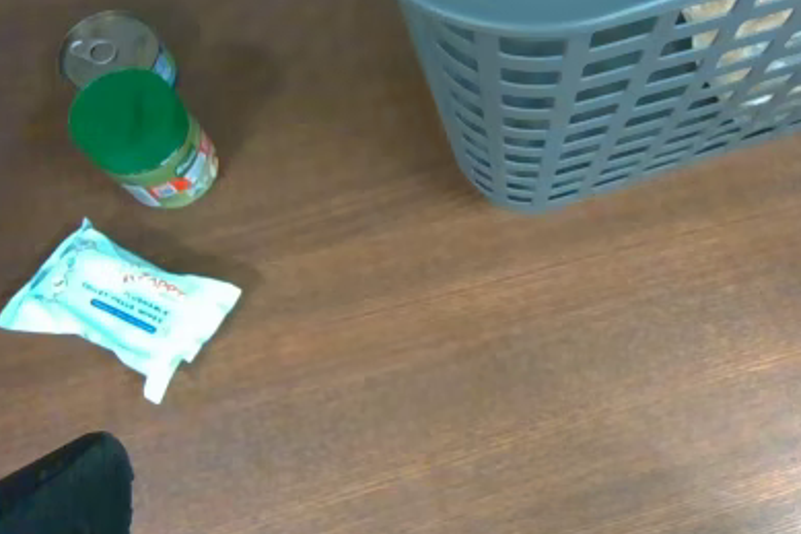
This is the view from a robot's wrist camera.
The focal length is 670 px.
how far apart the container at (136,135) and the can at (110,44)
a. 13 centimeters
b. 19 centimeters
Answer:
a.
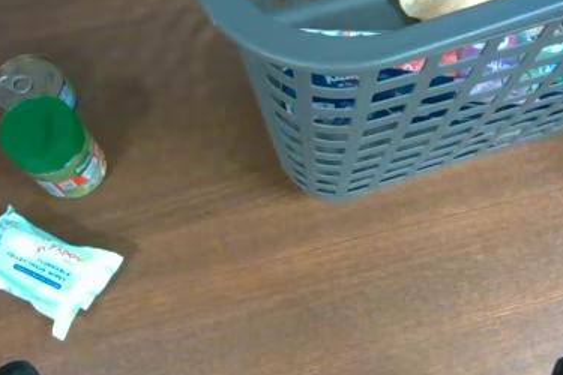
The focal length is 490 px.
how far apart the container at (47,141) and the can at (30,78)
a. 7 centimeters
b. 4 centimeters
c. 13 centimeters
d. 2 centimeters
Answer:
c.
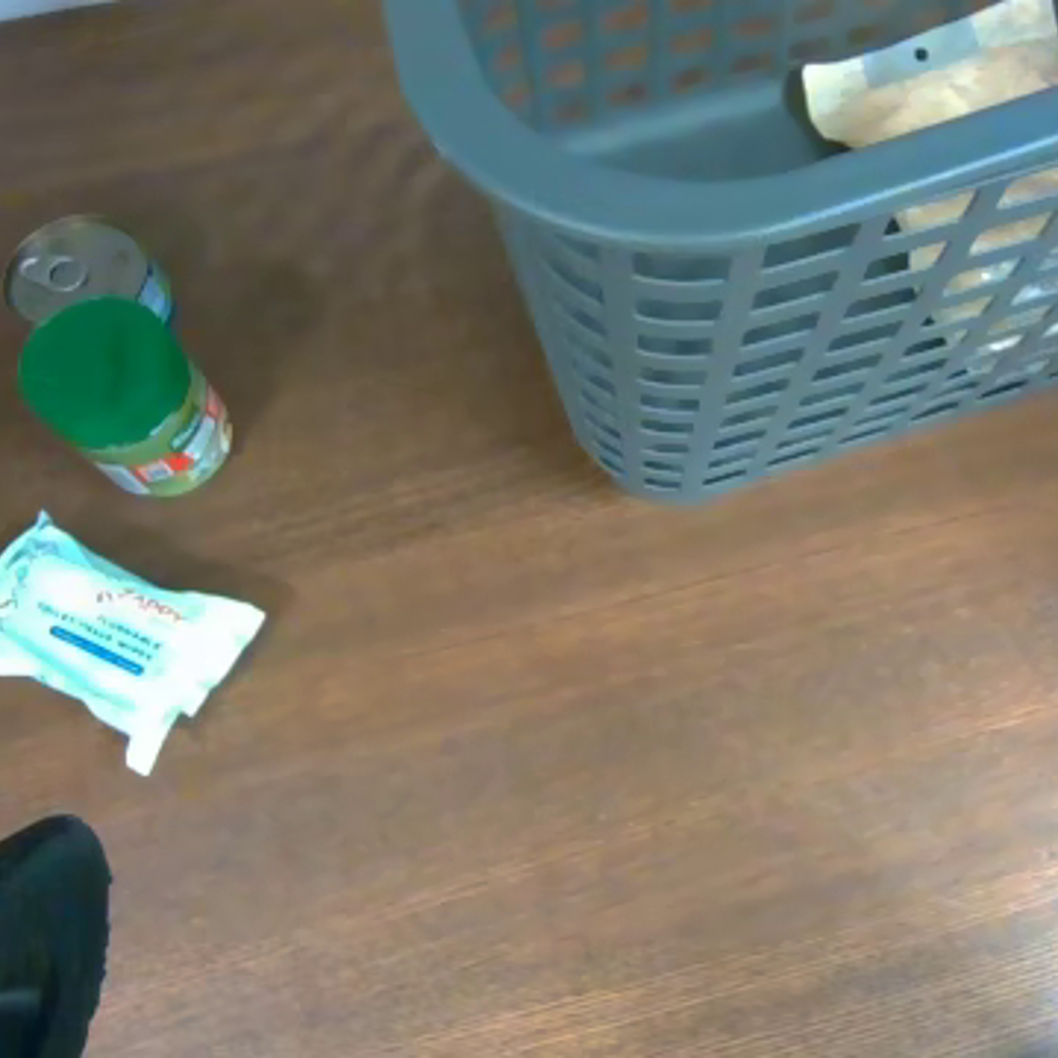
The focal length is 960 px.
how far apart the container at (116,392) and the can at (77,263)
a. 13 centimeters
b. 9 centimeters
c. 4 centimeters
d. 6 centimeters
Answer:
a.
